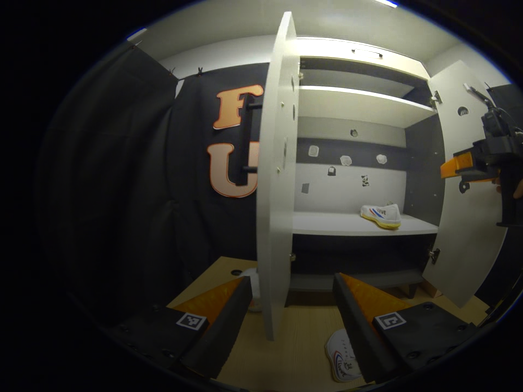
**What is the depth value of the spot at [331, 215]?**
25.5 inches

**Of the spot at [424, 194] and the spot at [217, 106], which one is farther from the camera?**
the spot at [217, 106]

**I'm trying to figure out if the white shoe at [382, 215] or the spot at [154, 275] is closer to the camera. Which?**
the white shoe at [382, 215]

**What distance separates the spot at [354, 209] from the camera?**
27.5 inches

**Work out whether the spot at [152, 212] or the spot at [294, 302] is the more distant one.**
the spot at [152, 212]

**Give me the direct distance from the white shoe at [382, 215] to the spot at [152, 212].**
38.7 inches

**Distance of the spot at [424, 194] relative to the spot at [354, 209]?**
13.0 inches

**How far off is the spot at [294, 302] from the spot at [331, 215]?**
16.3 inches

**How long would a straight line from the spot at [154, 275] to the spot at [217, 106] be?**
43.4 inches

